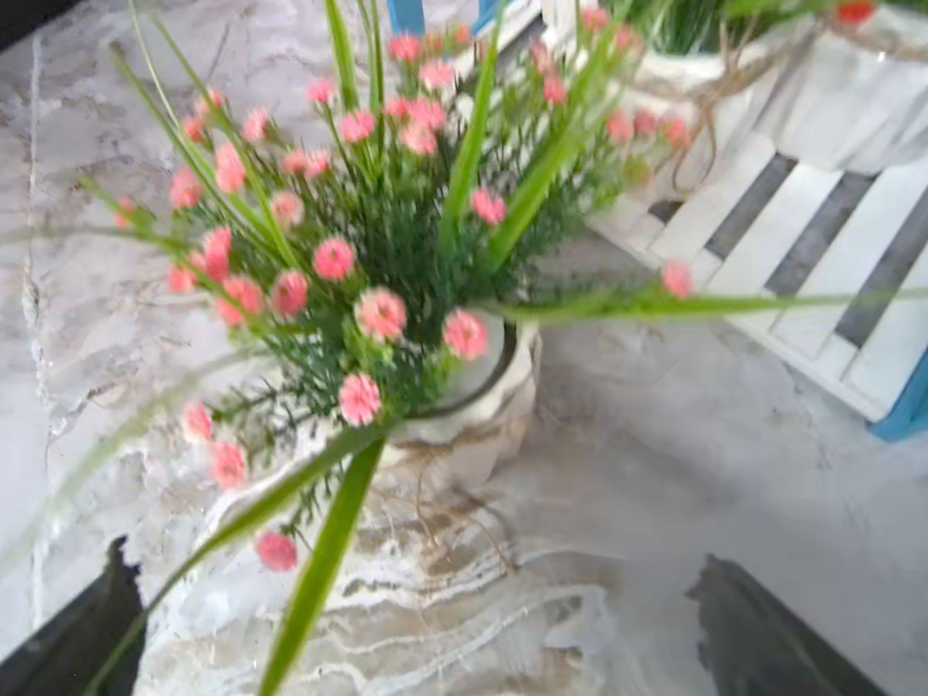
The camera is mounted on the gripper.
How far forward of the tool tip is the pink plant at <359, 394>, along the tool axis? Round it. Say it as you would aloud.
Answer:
four centimetres
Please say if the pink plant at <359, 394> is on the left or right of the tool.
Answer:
left
